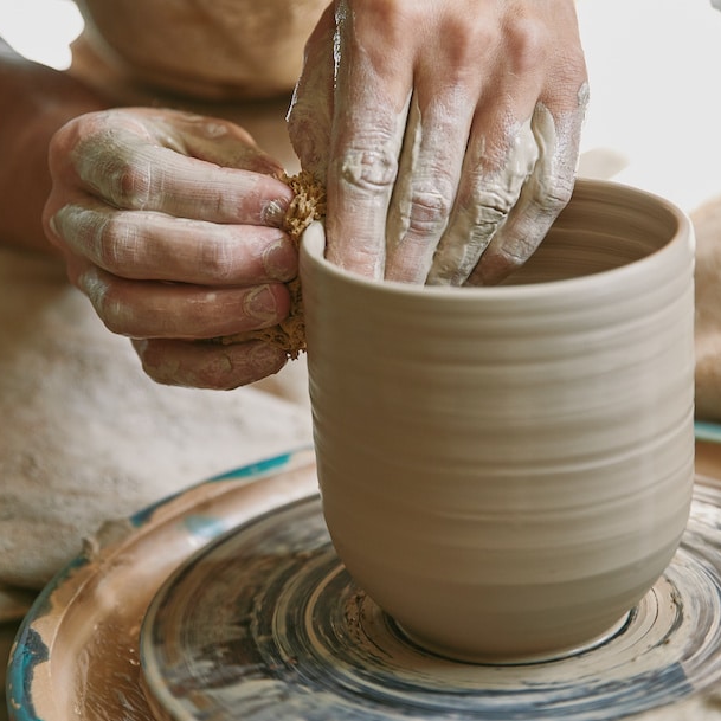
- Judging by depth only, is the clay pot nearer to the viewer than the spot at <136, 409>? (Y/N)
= Y
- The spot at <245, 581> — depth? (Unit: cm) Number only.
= 64.0
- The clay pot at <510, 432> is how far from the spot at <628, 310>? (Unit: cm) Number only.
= 4.8
